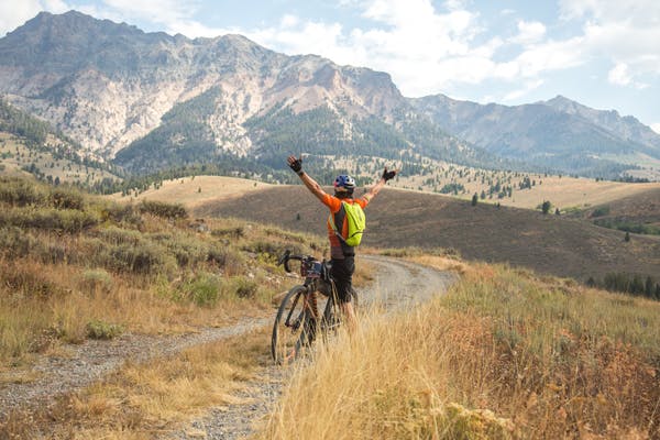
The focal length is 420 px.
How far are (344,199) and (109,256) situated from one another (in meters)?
7.77

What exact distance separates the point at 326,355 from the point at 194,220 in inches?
778

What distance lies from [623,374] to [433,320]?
7.59 ft

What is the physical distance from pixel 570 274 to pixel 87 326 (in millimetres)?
71413

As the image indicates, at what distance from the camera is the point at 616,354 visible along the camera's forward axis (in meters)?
5.98

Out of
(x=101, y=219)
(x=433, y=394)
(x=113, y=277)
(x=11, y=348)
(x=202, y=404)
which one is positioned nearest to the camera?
(x=433, y=394)

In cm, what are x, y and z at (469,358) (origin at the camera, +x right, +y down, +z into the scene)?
(170, 168, 518)

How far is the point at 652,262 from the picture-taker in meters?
67.3

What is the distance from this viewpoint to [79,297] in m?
8.54

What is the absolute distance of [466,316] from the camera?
7566 mm

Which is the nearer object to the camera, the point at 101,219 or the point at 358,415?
the point at 358,415

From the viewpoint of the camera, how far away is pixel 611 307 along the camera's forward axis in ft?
49.7

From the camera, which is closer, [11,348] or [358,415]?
[358,415]

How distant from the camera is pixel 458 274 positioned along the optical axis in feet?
86.0

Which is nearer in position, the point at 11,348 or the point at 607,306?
the point at 11,348

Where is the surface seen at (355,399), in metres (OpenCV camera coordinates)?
(0.20, 1.41, 3.33)

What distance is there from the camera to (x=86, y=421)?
3.95 meters

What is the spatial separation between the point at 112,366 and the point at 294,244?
15.8 metres

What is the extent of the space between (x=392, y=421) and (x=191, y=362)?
380 cm

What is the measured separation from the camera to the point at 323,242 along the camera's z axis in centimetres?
3244

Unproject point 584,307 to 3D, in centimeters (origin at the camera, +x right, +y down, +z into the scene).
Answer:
(753, 259, 1257)

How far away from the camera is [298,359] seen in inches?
204

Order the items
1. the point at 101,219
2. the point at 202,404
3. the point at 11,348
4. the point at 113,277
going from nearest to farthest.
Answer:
the point at 202,404, the point at 11,348, the point at 113,277, the point at 101,219
